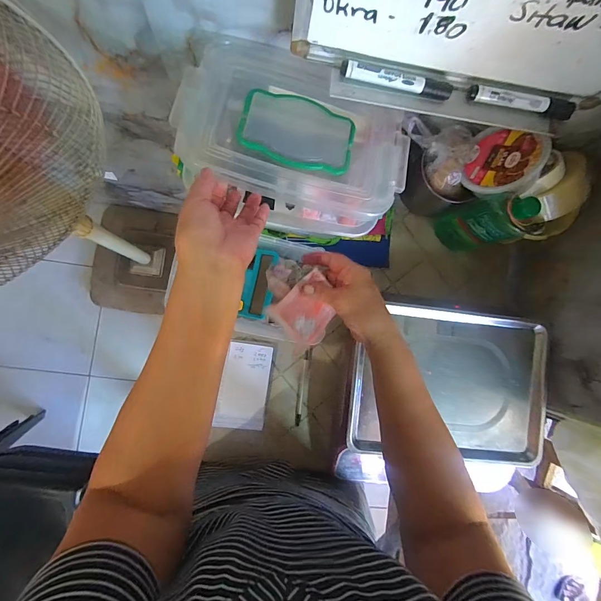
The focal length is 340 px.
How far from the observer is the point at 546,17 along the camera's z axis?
32.5cm

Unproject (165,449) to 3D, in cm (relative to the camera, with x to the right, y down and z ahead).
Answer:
(-11.4, 12.6, 28.4)

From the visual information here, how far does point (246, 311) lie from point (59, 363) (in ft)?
3.23

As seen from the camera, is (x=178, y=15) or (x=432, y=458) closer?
(x=432, y=458)

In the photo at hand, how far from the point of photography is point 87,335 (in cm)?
120.1

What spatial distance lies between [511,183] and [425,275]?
200 millimetres

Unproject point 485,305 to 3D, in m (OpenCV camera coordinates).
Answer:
(0.374, 0.011, 0.680)

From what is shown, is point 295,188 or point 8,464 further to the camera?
point 8,464

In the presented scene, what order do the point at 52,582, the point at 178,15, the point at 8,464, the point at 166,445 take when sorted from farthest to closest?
the point at 8,464, the point at 178,15, the point at 166,445, the point at 52,582

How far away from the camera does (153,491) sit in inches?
11.12

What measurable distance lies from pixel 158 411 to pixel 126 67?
510mm

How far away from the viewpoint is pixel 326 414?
61.5cm

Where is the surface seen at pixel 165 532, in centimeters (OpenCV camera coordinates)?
(-11.8, 20.2, 29.4)

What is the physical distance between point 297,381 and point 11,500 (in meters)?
0.70

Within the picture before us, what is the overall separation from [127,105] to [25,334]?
3.102 feet

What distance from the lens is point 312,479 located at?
566 millimetres

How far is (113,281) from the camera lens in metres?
1.20

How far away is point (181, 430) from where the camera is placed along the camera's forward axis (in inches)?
11.50

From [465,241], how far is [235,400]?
49.4 centimetres

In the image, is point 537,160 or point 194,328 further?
point 537,160

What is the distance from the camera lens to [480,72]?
39.8cm

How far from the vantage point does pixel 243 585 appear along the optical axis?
221mm

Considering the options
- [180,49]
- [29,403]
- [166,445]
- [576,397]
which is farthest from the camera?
[29,403]
